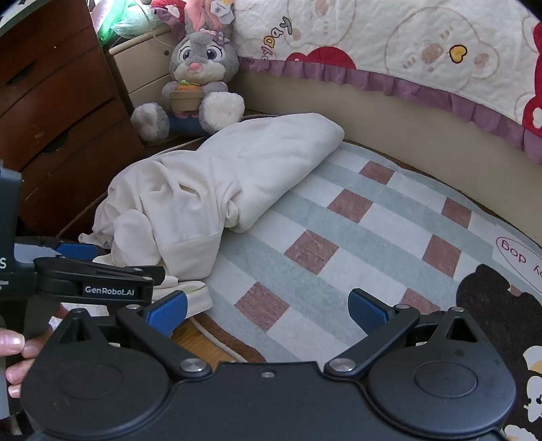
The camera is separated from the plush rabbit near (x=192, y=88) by 571 millimeters.
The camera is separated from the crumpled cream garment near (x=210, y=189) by 405 millimeters.
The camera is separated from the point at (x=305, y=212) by 493 millimeters.
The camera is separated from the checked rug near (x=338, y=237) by 450 millimeters.
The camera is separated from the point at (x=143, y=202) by 392 millimeters.
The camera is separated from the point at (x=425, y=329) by 78 millimeters.
